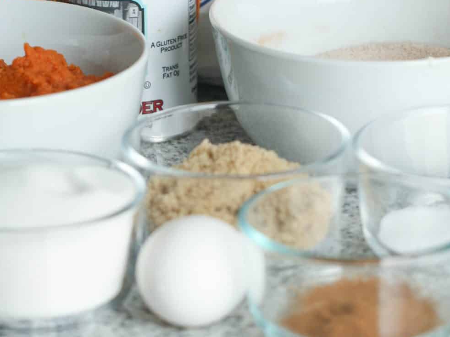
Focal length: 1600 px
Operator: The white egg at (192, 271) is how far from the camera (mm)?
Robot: Approximately 607 millimetres.
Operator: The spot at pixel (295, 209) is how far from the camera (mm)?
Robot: Approximately 626 millimetres.
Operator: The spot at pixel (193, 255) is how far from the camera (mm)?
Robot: Approximately 608 millimetres.
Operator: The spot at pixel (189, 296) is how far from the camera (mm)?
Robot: Approximately 611 millimetres.
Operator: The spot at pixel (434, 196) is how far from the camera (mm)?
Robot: Approximately 635 millimetres.
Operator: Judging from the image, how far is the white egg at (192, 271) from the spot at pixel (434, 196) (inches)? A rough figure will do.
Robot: Estimated: 4 inches.
